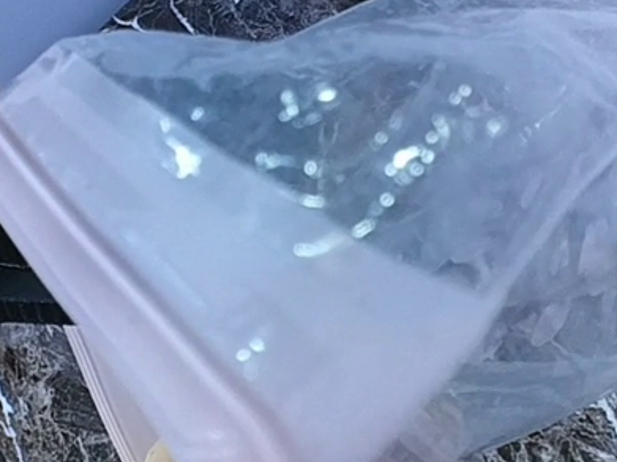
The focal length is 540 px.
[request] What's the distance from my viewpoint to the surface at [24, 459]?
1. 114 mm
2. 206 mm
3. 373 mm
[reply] 3
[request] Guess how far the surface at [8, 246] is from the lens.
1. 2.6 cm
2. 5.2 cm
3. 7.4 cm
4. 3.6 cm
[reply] 3
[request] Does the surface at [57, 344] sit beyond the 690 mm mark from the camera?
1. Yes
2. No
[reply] 2
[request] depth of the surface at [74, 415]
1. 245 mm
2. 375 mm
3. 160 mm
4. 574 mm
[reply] 2
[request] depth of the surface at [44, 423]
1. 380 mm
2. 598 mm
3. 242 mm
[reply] 1
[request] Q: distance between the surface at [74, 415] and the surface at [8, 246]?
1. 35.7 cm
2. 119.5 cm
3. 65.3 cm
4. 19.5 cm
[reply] 1
